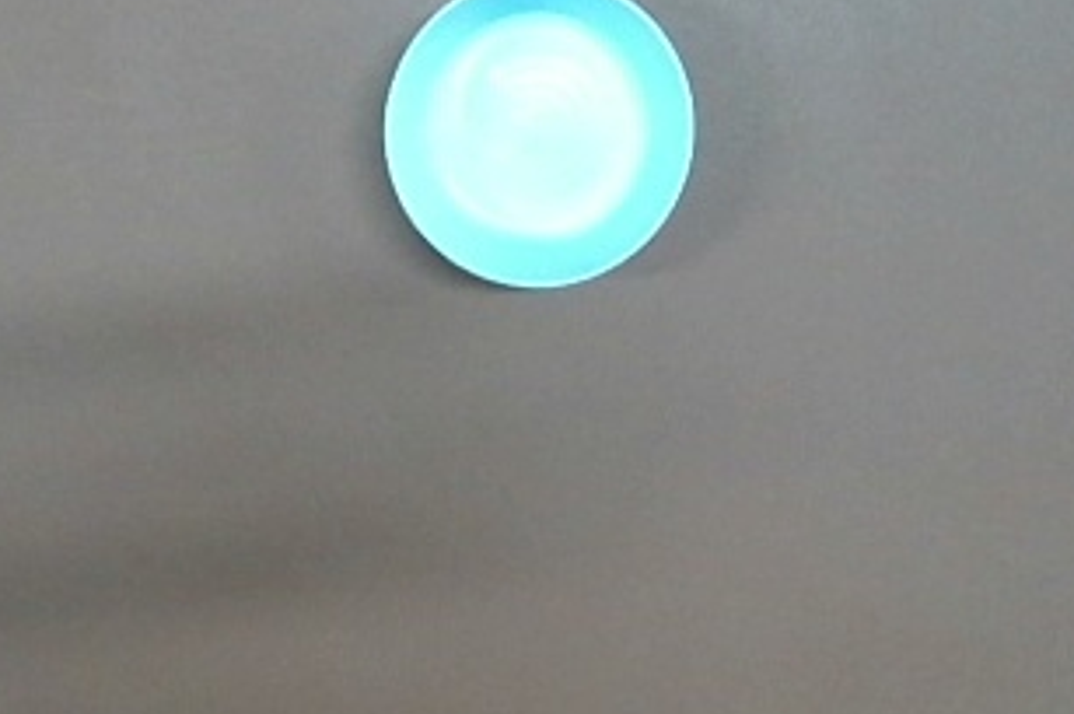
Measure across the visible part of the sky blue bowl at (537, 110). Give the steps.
True size ~ 12.4 cm
Edges: (386, 131), (690, 131)
Apparent size = 690 - 386 = 304 px
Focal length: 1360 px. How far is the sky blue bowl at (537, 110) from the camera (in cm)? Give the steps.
Depth = focal length * true size / apparent size = 1360 * 12.4 / 304 = 55.5 cm
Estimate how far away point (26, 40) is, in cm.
56.2
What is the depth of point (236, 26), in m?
0.559
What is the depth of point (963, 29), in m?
0.549
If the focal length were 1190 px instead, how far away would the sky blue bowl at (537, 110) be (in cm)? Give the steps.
Depth = focal length * true size / apparent size = 1190 * 12.4 / 304 = 48.5 cm
